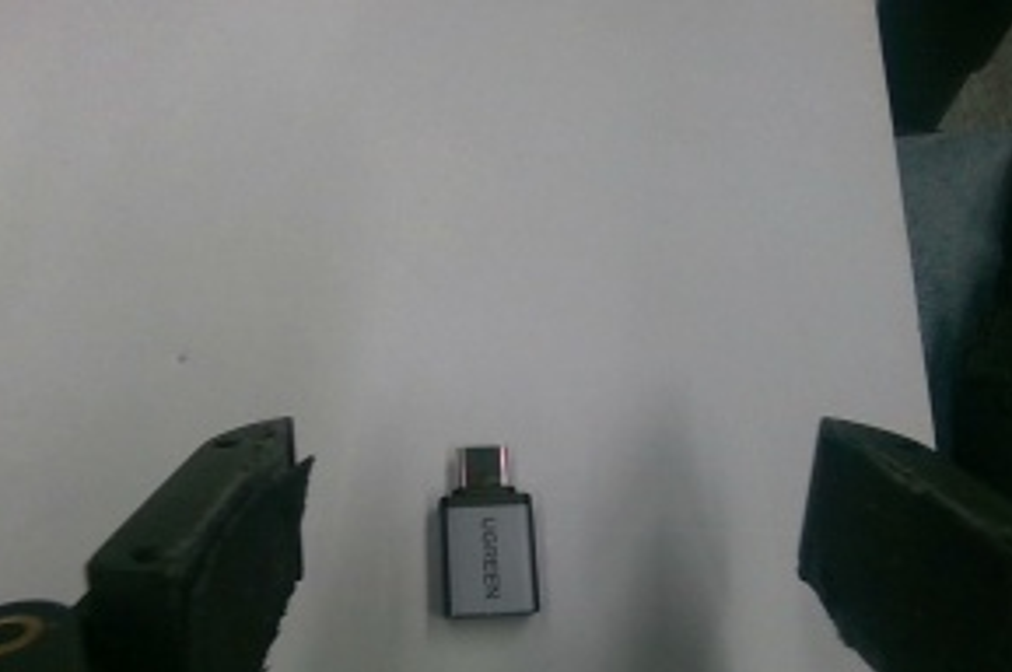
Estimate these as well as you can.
How wide should I open the fingers to get around the small grey USB adapter, in centimeters? Just the number.
1.4
real length of the small grey USB adapter, in centimeters? Just the number.
2.7
